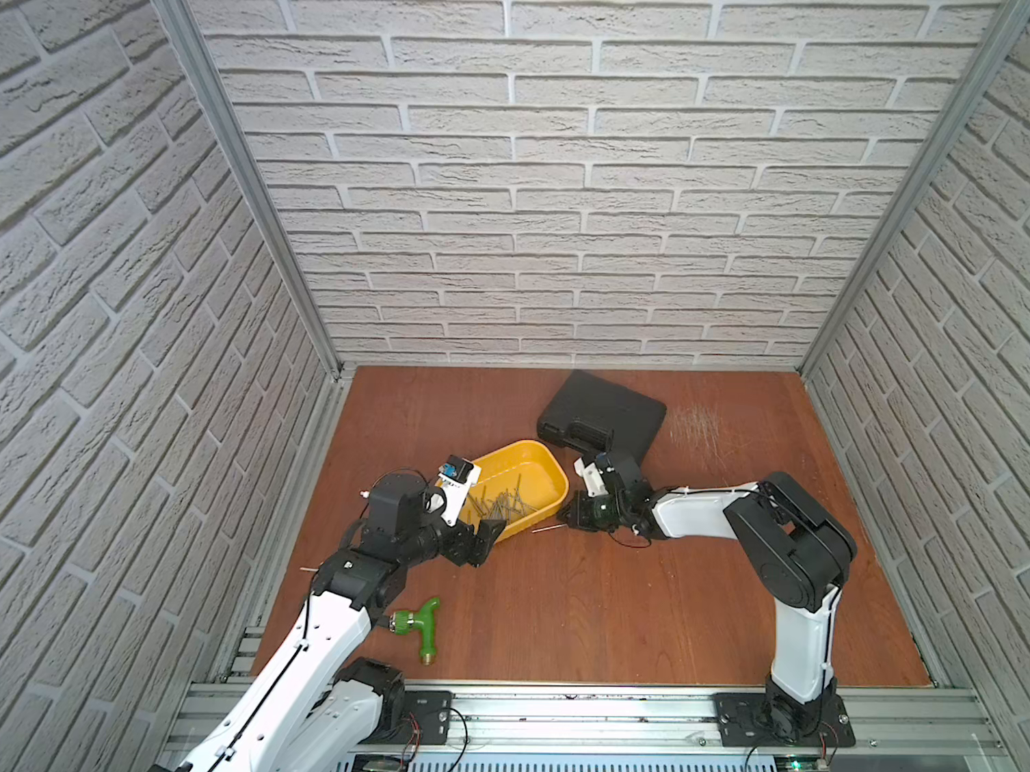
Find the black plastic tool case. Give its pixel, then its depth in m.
(591, 414), 1.086 m
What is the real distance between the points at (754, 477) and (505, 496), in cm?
52.3
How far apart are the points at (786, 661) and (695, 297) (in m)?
0.76
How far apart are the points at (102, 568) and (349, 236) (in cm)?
69.1
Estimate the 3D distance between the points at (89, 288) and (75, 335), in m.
0.06
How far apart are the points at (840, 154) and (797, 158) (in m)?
0.07
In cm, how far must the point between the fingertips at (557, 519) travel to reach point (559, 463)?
10.8
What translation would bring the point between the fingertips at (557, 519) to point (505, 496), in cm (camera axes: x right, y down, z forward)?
-10.4, -4.1, 2.5
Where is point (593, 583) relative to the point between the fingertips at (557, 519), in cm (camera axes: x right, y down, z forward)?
6.3, 10.3, -6.9
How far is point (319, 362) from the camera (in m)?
1.22
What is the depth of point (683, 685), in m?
0.79
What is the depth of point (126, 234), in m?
0.64
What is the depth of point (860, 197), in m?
0.94
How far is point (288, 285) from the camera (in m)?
1.05
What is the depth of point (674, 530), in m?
0.71
